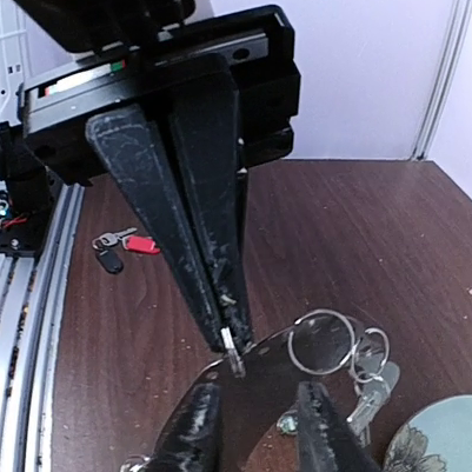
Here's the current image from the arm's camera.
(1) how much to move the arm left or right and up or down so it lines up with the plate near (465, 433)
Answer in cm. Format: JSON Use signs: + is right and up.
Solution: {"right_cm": 20.9, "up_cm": -25.8}
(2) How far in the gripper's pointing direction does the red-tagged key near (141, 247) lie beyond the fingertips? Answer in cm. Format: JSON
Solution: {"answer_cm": 35.3}
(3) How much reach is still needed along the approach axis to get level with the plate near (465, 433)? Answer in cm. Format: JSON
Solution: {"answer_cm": 12.0}
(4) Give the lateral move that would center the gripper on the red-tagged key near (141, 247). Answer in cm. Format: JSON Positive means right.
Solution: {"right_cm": -14.0}
